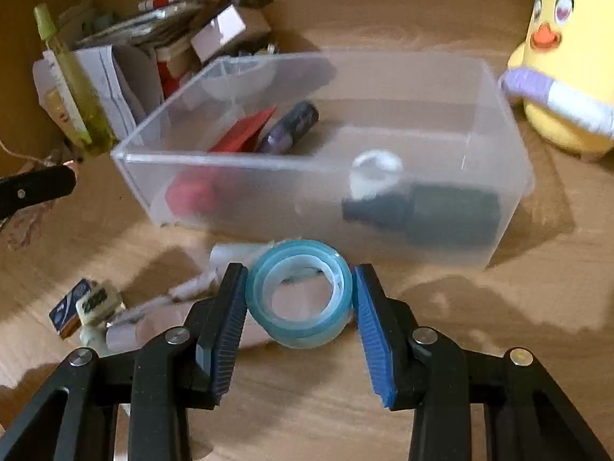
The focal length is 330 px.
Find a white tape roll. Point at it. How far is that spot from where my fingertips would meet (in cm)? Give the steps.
Where the fingertips would meet: at (299, 284), depth ≈ 12.9 cm
White tape roll: at (376, 172), depth ≈ 15.1 cm
Forward = object depth - fingertip depth = 15.1 - 12.9 = 2.2 cm
Right of the fingertips ≈ 3.6 cm
Down from the fingertips ≈ -4.7 cm
Distance = √(forward² + right² + down²) = √(2.2² + 3.6² + (-4.7)²) = 6.3 cm
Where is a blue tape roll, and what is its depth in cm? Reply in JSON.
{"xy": [283, 261], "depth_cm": 12.3}
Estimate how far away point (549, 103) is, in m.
0.187
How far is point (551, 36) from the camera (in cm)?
18.8
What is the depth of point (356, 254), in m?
0.208
